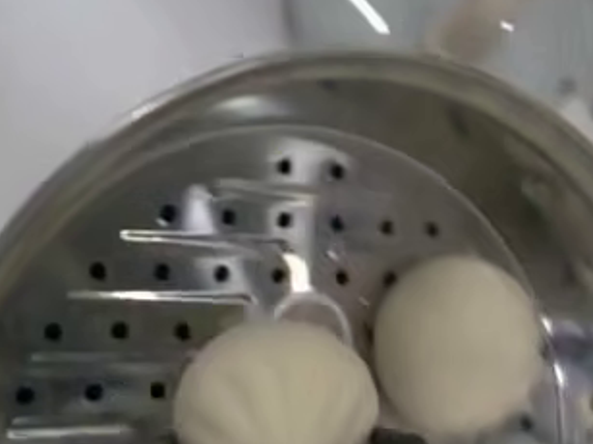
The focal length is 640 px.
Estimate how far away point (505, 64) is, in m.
0.490
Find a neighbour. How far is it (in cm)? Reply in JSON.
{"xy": [456, 342], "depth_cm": 26.0}
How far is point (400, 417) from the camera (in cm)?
28.0
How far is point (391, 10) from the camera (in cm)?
45.8
